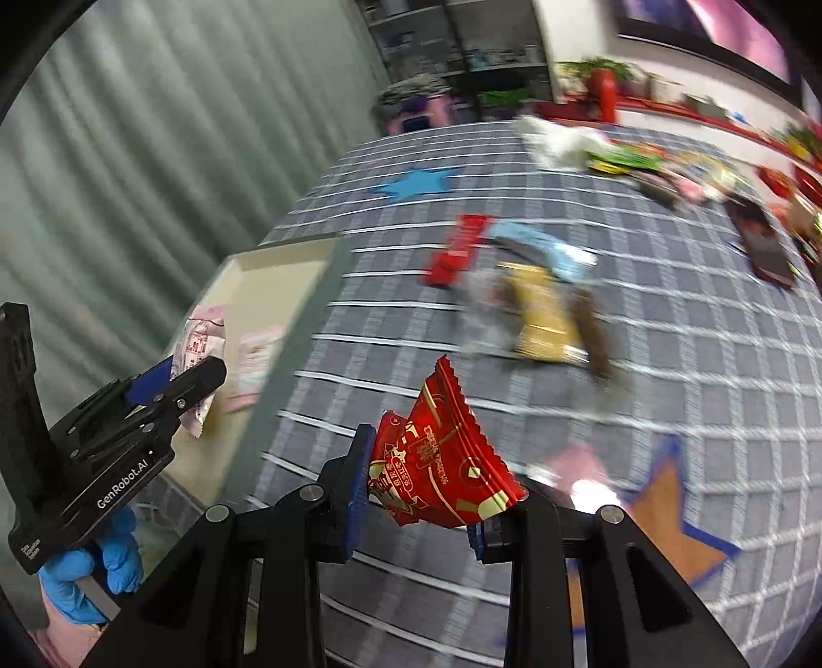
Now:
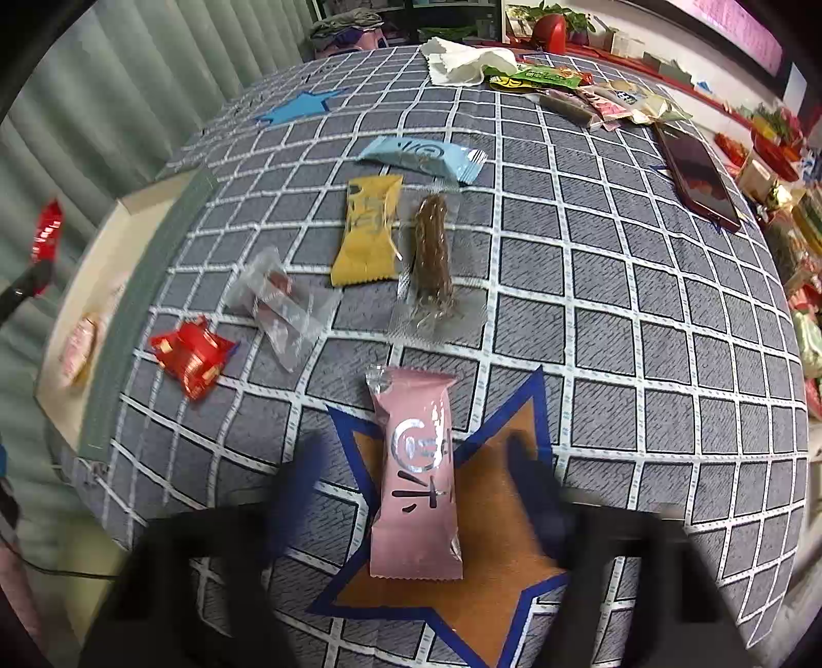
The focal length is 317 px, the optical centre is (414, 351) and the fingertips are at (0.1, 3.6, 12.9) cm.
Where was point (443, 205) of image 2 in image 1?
[592, 298]
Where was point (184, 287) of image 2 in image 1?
[342, 355]
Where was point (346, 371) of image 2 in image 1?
[548, 442]
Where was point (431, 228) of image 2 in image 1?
[588, 319]
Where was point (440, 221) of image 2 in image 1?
[591, 312]
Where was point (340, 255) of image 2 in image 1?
[522, 342]
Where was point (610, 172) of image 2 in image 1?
[697, 255]
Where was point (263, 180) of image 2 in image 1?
[413, 258]
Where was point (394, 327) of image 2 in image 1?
[574, 403]
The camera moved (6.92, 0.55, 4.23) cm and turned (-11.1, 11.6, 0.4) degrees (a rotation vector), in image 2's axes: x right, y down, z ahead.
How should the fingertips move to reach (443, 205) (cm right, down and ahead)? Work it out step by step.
Match in image 1: (592, 298)
Lens distortion: too large to triangulate
Estimated depth ≈ 17.1 cm
Right of the camera ≈ 1.7 cm
Down from the camera ≈ -8.5 cm
From the fingertips = (right, down, depth) - fingertips = (1.7, -8.5, 17.1) - (0.1, 3.6, 12.9) = (1.6, -12.1, 4.2) cm
Between the fingers? no
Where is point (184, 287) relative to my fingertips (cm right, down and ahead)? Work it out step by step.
Match in image 1: (342, 355)
Lens distortion: too large to triangulate
Estimated depth ≈ 19.3 cm
Right of the camera ≈ -17.6 cm
Down from the camera ≈ -4.9 cm
From the fingertips = (right, down, depth) - fingertips = (-17.6, -4.9, 19.3) - (0.1, 3.6, 12.9) = (-17.7, -8.5, 6.4) cm
Between the fingers? no
